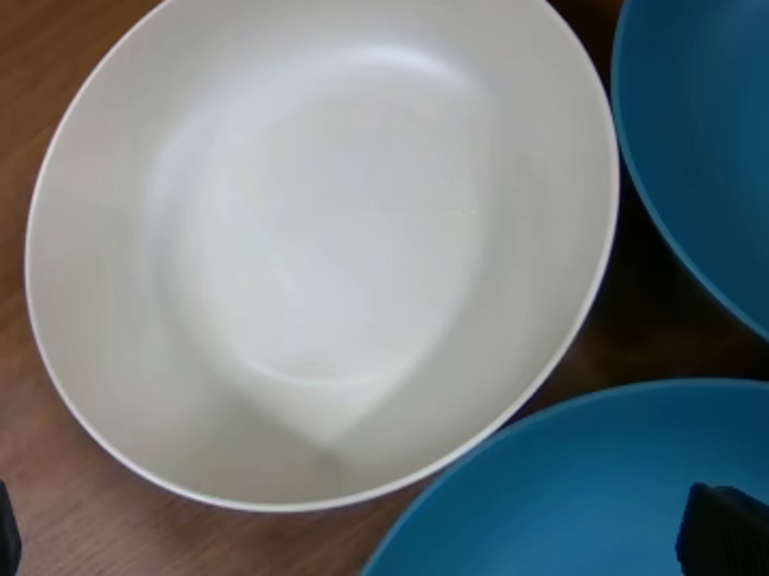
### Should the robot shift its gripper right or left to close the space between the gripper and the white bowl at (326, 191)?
left

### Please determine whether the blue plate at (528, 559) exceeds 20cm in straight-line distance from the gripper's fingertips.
no

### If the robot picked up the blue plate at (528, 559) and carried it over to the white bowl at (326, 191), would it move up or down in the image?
up

